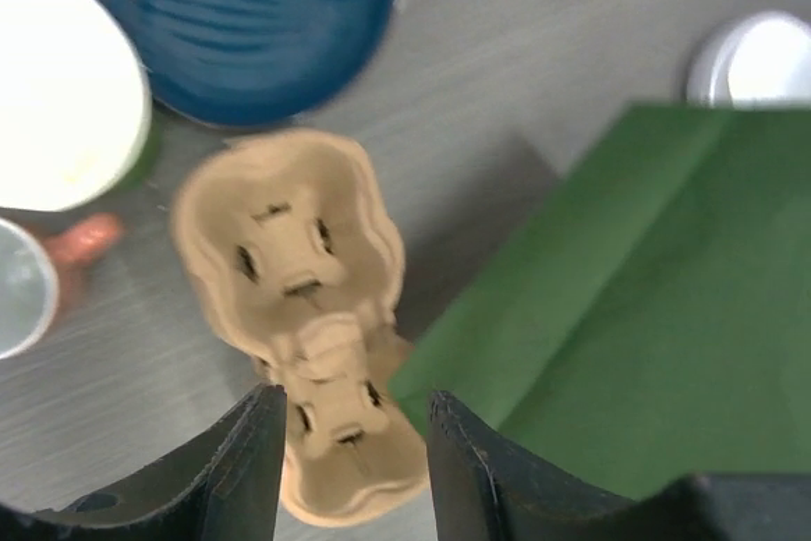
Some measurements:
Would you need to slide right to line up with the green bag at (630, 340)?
yes

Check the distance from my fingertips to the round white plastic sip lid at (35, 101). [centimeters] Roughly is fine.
17 cm away.

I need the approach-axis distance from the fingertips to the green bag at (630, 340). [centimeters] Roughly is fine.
About 6 cm.

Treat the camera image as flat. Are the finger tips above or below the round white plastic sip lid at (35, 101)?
The finger tips appear below the round white plastic sip lid at (35, 101) in the camera image.

